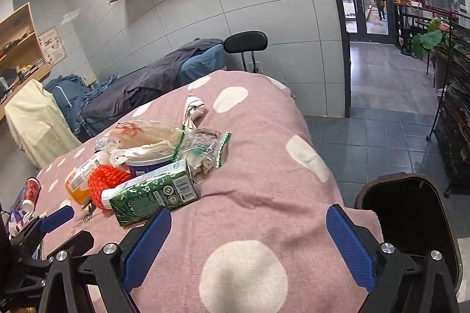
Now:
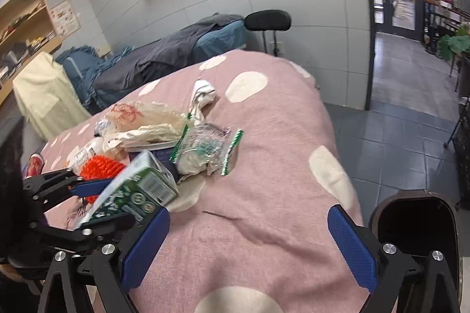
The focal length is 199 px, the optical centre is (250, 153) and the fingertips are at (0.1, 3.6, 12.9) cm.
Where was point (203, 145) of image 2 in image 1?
[199, 144]
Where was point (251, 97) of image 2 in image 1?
[234, 107]
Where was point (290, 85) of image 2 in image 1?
[267, 94]
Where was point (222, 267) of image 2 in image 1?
[223, 230]
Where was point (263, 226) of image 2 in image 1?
[253, 191]
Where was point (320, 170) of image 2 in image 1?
[296, 153]
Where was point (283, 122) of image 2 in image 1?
[263, 121]
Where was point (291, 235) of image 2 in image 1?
[275, 195]
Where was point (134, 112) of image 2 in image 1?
[135, 129]
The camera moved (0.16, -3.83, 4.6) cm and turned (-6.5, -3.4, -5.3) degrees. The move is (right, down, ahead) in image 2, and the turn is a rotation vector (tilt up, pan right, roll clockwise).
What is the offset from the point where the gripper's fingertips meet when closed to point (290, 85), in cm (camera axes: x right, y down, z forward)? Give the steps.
In image 1: (267, 94)
Lens distortion: too large to triangulate
Estimated depth ≈ 28.8 cm
Right of the camera ≈ 6.2 cm
Down from the camera ≈ -10.4 cm
Offset = (right, down, depth) − fingertips = (6.2, -10.4, 28.8) − (0.1, 3.6, 12.9) = (6.1, -14.0, 15.9) cm
Would closing now pinch that exact spot? no
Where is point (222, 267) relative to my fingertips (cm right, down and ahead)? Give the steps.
In image 1: (223, 230)
Lens distortion: too large to triangulate
Estimated depth ≈ 13.0 cm
Right of the camera ≈ -2.1 cm
Down from the camera ≈ 8.5 cm
Offset = (right, down, depth) − fingertips = (-2.1, 8.5, 13.0) − (0.1, 3.6, 12.9) = (-2.2, 4.9, 0.1) cm
Would closing now pinch that exact spot? no
